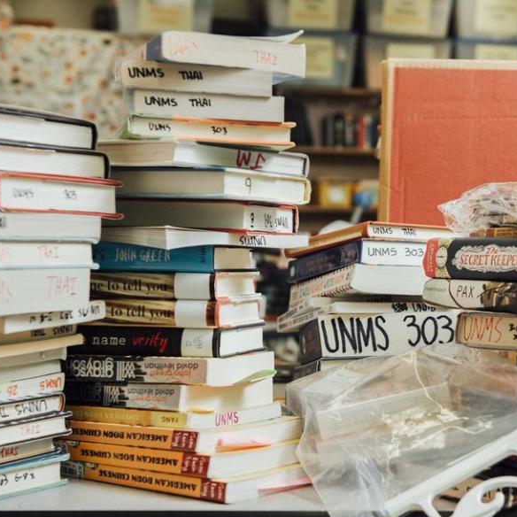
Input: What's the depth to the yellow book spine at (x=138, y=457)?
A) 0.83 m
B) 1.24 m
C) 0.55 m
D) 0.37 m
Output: B)
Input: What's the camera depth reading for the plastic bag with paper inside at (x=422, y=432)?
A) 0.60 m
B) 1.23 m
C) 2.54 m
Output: B)
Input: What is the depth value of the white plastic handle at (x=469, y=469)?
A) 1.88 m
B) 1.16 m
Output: B)
